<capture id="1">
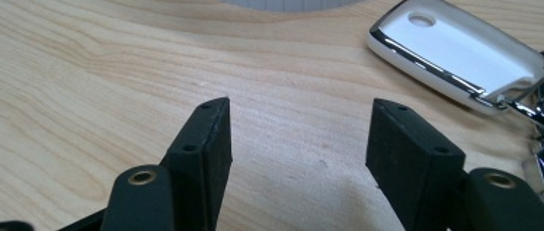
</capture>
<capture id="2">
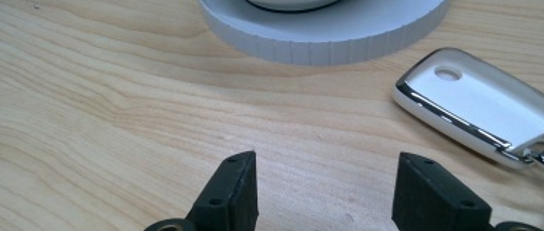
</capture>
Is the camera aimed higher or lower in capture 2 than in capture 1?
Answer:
Higher
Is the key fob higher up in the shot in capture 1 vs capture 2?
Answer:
Yes
